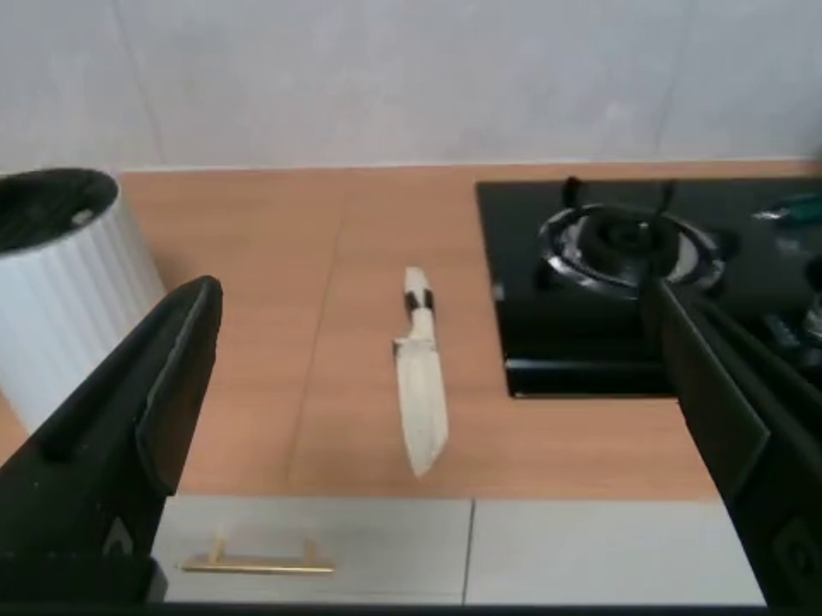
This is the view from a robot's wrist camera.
A grasp on the knife requires a jaw opening of about 4.2 cm.
Straight-line distance, the holder to the knife: 30.8 cm.
Looking at the holder and the knife, the camera sits closer to the holder.
